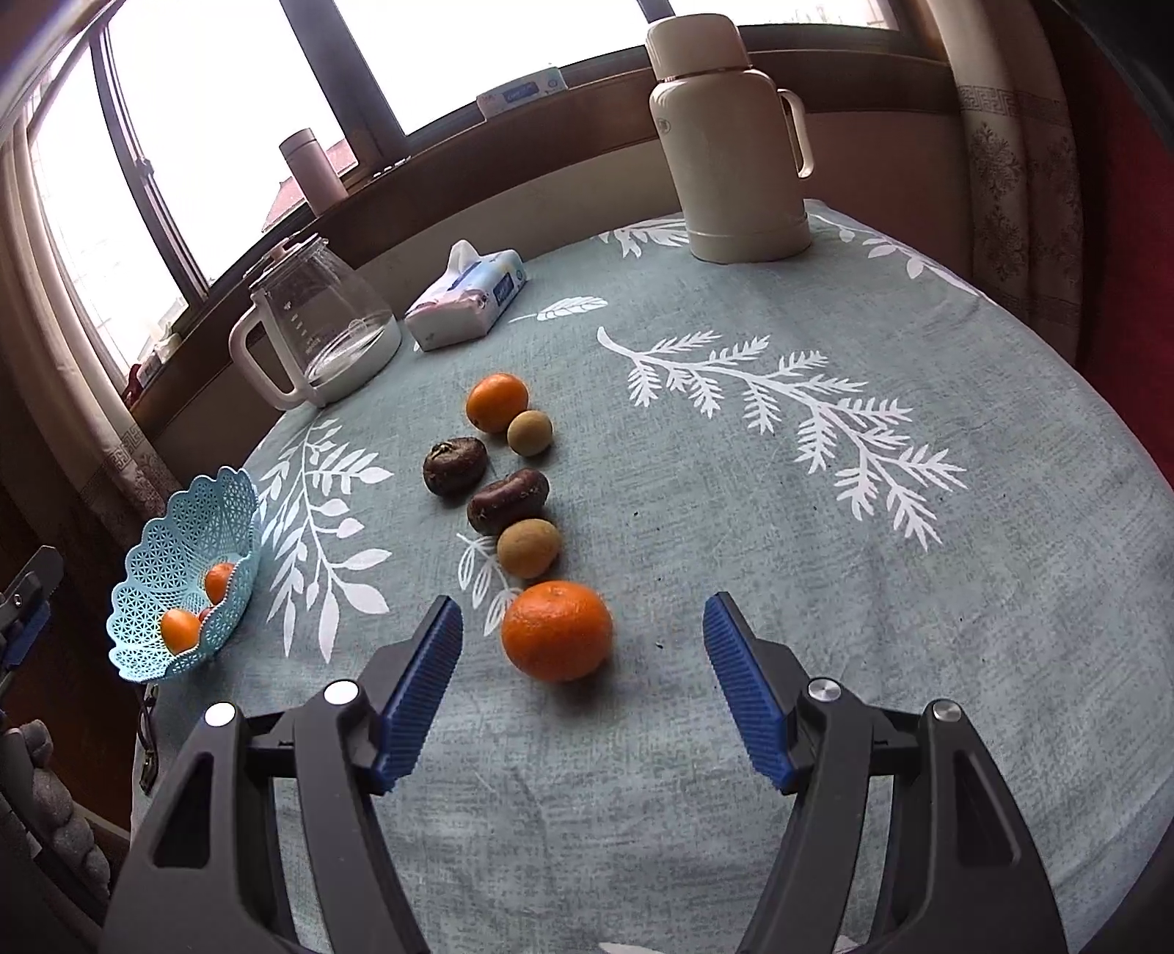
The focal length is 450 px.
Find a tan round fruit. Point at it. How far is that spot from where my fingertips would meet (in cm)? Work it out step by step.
Where the fingertips would meet: pixel (587, 609), depth ~ 12.9 cm
Tan round fruit: pixel (529, 547), depth ~ 19.2 cm
Ahead = object depth - fingertip depth = 19.2 - 12.9 = 6.3 cm
Right of the fingertips ~ -2.4 cm
Down from the fingertips ~ -0.9 cm
Distance = sqrt(ahead**2 + right**2 + down**2) = sqrt(6.3**2 + (-2.4)**2 + (-0.9)**2) = 6.8 cm
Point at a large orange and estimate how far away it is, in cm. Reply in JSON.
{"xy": [557, 629], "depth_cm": 14.7}
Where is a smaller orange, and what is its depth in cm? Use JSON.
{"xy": [497, 402], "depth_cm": 28.2}
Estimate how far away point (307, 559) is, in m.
0.281
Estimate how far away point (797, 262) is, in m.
0.324
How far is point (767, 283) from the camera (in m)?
0.309
